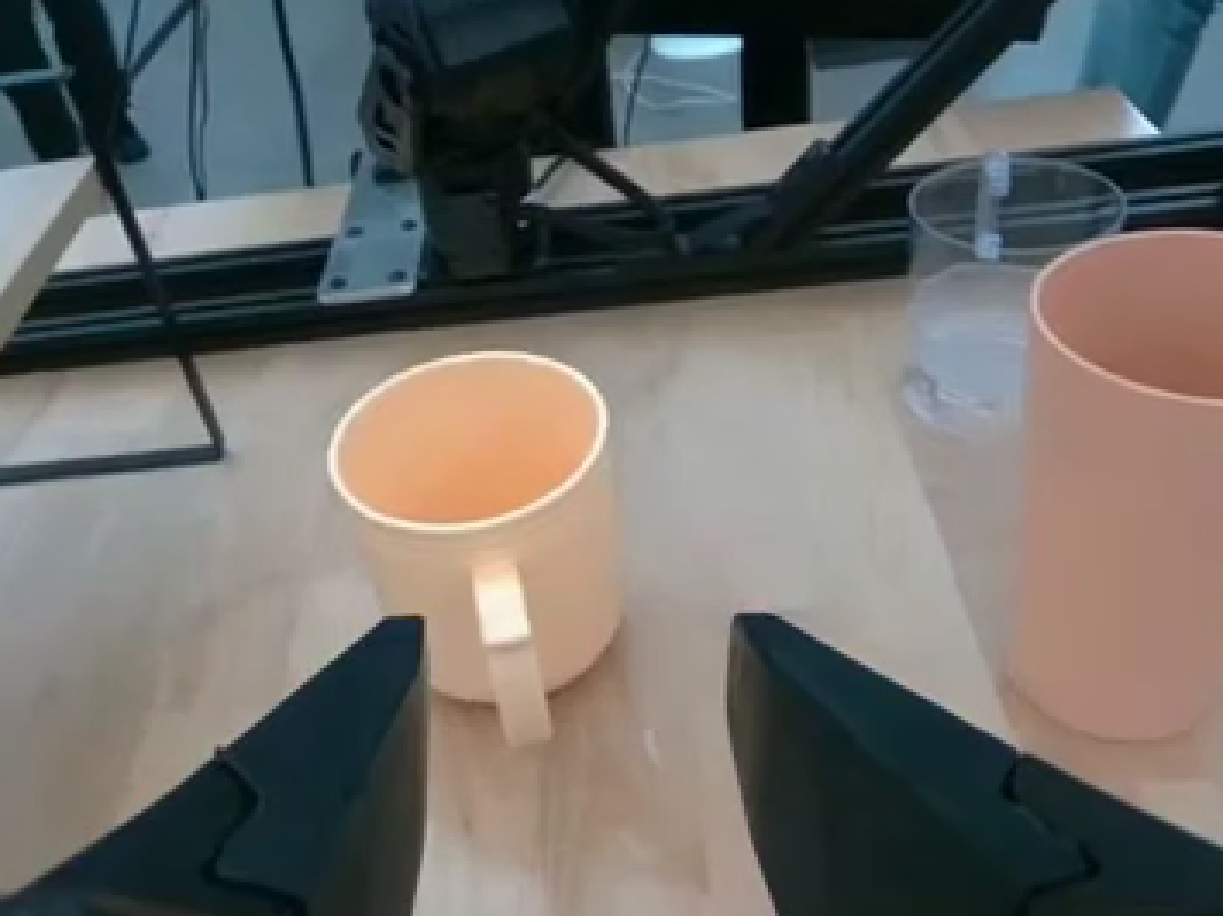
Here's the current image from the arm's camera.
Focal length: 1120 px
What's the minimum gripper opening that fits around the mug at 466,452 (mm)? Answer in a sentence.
The breadth of the mug at 466,452 is about 77 mm.
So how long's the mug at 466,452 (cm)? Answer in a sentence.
Judging from the image, the mug at 466,452 is about 11.2 cm long.
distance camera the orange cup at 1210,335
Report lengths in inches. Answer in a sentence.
The distance between the lens and the orange cup at 1210,335 is 11.5 in.
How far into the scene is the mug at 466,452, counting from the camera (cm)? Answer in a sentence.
The z-distance from the camera to the mug at 466,452 is 37.9 cm.
